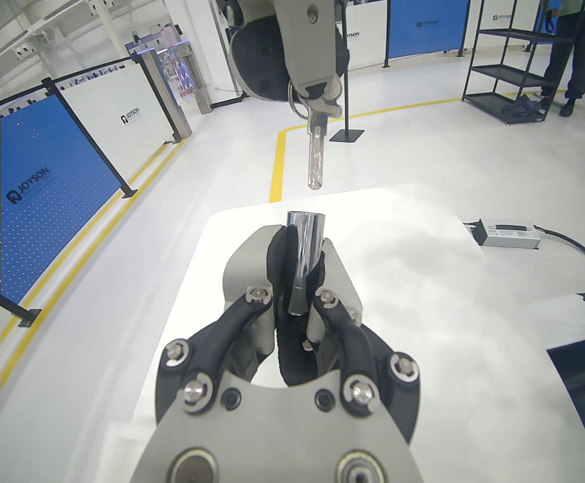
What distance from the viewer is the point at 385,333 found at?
1.063 feet

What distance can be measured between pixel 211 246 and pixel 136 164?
2.815 meters

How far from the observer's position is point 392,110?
2.604 meters

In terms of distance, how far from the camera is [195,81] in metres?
3.950

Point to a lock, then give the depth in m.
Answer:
(305, 238), 0.099 m

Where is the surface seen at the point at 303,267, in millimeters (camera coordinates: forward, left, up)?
(100, -10, -10)

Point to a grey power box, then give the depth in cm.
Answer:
(502, 227), 102.1 cm

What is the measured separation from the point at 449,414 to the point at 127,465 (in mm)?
417

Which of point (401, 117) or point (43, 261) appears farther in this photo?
point (401, 117)

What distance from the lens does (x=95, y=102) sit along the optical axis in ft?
6.783

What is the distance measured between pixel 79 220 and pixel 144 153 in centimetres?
130.7

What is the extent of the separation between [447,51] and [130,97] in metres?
5.796

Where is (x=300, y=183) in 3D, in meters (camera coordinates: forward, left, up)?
(1.861, -0.171, 0.527)

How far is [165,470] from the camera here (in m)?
0.047

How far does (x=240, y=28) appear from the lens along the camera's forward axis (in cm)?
9.4

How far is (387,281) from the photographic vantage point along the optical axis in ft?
1.253

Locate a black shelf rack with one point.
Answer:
(507, 68)

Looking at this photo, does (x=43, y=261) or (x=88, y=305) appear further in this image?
(x=43, y=261)

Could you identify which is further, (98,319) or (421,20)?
(421,20)

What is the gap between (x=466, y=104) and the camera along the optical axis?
2329 millimetres

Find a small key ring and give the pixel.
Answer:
[295,103]
